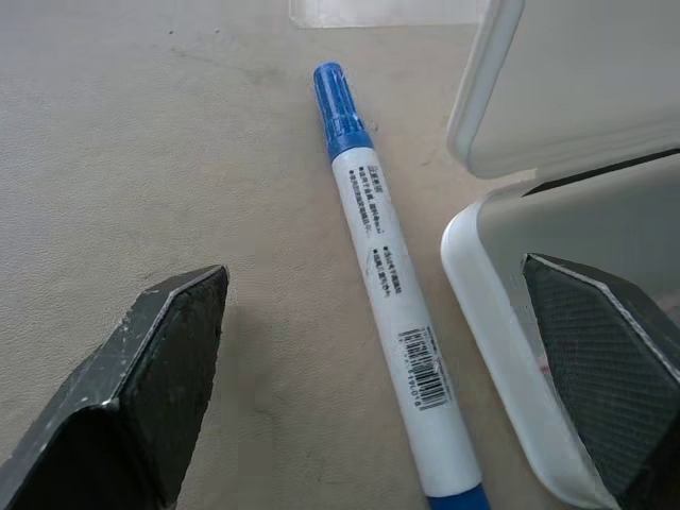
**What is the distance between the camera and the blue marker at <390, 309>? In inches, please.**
4.2 in.

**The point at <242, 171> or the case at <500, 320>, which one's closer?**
The case at <500, 320>.

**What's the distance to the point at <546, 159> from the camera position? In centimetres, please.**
11.8 cm.

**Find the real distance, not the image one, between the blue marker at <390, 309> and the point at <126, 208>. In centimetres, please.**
7.7 cm.

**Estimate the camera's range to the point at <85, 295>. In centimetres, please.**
10.2 cm.

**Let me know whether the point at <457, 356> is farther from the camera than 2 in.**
Yes.

